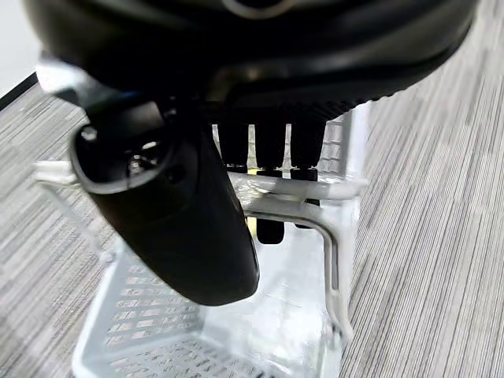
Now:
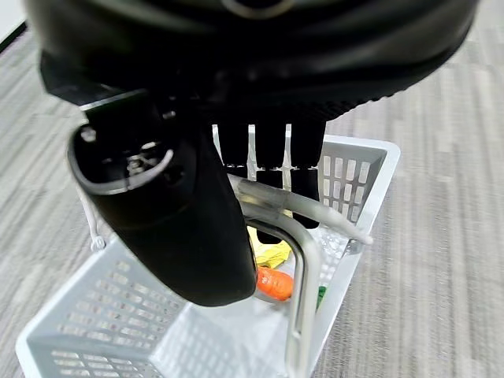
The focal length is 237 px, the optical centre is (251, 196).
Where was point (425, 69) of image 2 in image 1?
on the gripper
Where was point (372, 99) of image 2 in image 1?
on the gripper
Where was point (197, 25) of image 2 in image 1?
on the gripper
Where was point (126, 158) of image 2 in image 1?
on the gripper
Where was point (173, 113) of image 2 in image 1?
on the gripper
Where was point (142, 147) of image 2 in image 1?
on the gripper
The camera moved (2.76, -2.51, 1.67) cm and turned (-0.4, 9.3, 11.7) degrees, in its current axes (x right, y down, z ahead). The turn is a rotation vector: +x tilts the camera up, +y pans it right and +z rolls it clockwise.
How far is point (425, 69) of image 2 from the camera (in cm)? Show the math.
Match in image 1: it moves with the camera, so can't triangulate
Depth by eye ≈ 5.5 cm
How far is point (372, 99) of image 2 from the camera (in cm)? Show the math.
Match in image 1: it moves with the camera, so can't triangulate
Depth by eye ≈ 6.2 cm
